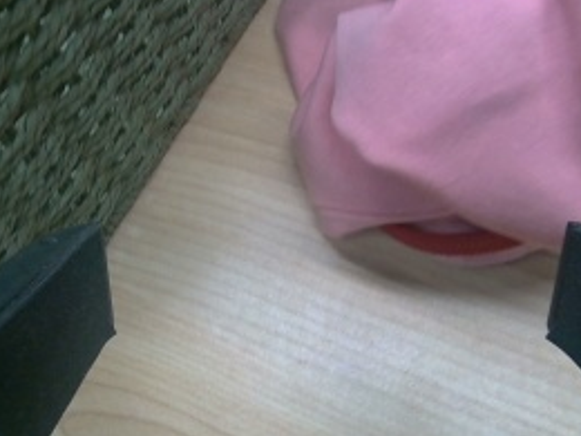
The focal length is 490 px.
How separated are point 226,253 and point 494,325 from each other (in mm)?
96

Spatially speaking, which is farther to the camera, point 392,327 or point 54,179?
point 392,327

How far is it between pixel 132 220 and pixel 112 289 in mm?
28

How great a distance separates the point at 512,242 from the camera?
155mm

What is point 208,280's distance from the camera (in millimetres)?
173

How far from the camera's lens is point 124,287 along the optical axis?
0.567 feet

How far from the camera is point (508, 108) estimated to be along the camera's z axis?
123 millimetres

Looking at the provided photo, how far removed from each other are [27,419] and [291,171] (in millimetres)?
139

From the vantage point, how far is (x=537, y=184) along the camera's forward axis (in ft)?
0.414

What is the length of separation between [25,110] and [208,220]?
78 mm

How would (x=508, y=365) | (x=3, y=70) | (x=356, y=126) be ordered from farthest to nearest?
(x=508, y=365), (x=356, y=126), (x=3, y=70)

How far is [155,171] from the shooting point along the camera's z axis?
19.4 cm

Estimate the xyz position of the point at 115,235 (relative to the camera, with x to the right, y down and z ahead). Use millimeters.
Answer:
(-66, 7, 182)

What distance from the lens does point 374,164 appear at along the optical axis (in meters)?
0.127

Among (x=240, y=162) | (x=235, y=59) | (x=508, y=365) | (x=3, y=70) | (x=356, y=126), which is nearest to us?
(x=3, y=70)

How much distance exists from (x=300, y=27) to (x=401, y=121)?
119 millimetres

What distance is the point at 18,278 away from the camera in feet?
0.227

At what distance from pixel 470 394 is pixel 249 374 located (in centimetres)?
7.1

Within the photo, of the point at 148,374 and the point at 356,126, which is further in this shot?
the point at 148,374

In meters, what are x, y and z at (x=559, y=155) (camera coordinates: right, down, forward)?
(0.069, -0.016, 0.125)

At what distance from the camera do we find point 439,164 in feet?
0.410

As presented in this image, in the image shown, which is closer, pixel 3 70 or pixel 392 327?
pixel 3 70

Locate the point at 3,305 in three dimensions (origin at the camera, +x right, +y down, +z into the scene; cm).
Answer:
(-3.8, 1.1, 6.3)
